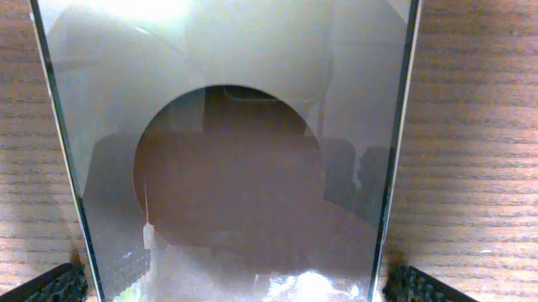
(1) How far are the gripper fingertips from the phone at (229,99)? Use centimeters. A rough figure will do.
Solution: 6 cm, roughly.
